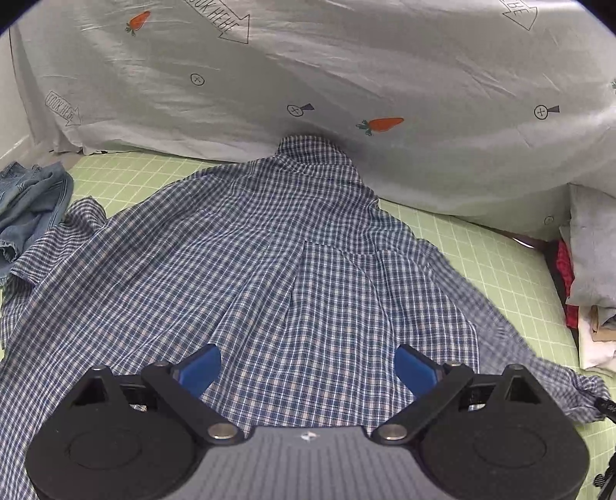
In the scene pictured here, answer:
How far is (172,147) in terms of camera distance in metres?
0.492

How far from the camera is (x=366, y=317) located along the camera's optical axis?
315 mm

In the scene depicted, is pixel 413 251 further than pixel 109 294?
Yes

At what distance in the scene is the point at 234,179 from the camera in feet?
1.421

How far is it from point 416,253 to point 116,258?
400 millimetres

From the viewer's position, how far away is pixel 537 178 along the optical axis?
0.357 meters

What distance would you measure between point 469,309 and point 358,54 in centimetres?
38.5

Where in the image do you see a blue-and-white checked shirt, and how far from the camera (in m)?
(270, 269), 0.332 m

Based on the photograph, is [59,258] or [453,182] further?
[453,182]

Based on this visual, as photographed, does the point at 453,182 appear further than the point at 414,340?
Yes

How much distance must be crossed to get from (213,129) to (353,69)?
28.2 centimetres

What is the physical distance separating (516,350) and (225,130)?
60.3 centimetres

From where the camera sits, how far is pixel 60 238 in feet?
1.030

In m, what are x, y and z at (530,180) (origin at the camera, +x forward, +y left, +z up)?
(0.368, -0.394, 0.172)

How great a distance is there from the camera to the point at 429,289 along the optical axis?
0.339 m

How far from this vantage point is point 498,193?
1.365 feet

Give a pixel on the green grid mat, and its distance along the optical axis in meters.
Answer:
(501, 262), 0.452 meters

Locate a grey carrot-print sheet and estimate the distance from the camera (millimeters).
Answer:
(347, 77), 326 millimeters

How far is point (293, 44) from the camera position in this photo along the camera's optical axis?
0.298 meters

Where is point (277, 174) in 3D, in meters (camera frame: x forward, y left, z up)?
(0.433, 0.046, 0.165)
